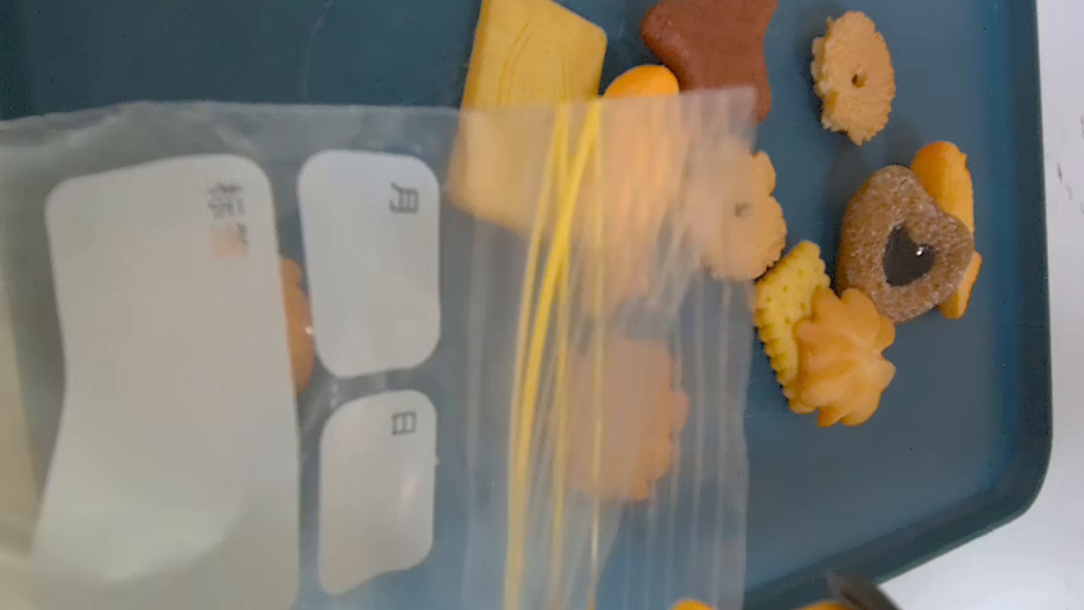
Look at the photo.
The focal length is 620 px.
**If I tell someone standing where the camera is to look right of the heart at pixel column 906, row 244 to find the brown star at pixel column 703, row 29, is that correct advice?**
no

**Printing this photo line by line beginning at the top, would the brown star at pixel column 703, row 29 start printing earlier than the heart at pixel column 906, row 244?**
yes

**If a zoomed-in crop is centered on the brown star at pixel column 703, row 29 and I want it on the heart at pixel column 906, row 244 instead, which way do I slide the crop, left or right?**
right

